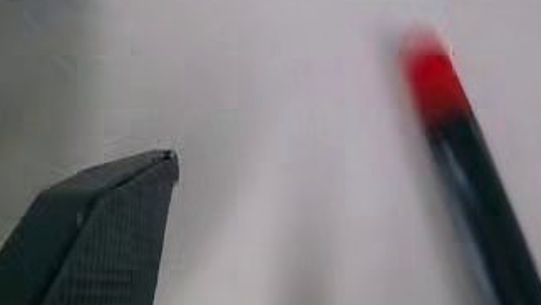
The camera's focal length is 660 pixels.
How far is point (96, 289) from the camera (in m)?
0.071
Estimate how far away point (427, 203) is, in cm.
21.5
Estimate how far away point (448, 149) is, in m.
0.217
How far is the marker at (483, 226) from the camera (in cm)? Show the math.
Physical size ≈ 2.0 cm
Endpoints: (454, 238), (514, 214)
Apparent size = sqrt((514 - 454)^2 + (238 - 214)^2) = 65 px
Distance = focal length * physical size / apparent size = 660 * 2.0 / 65 = 20.3 cm
